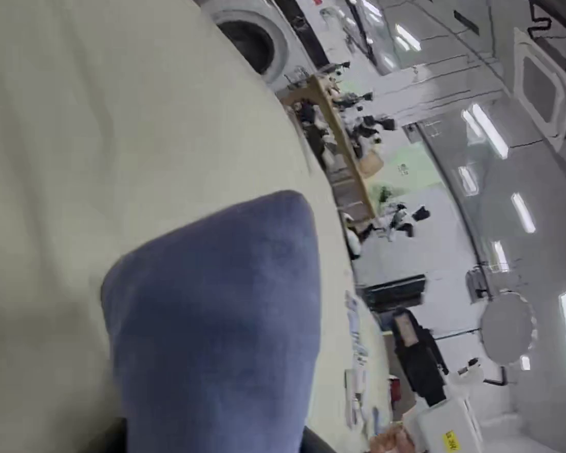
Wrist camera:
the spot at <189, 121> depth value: 0.37 m
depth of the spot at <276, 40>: 1.23 m
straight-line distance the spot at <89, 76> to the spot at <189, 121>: 0.16 m
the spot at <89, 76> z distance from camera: 0.22 m
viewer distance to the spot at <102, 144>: 0.21 m
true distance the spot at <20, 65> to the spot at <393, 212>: 4.52 m
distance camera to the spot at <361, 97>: 5.42 m
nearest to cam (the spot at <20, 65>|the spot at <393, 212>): the spot at <20, 65>
